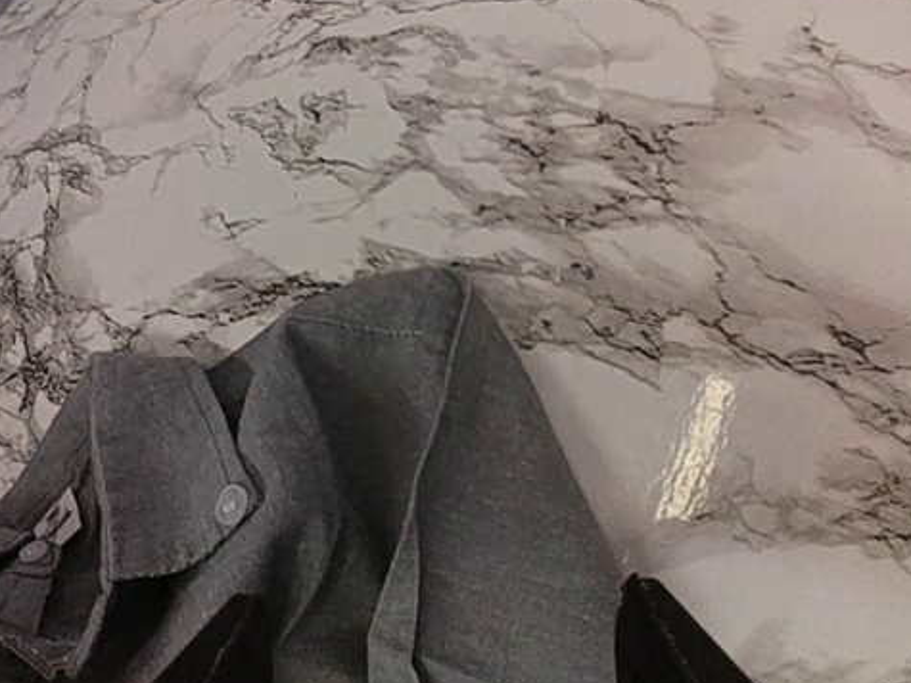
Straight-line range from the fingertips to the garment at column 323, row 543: 3 inches.
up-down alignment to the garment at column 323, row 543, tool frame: Down by 2 inches.
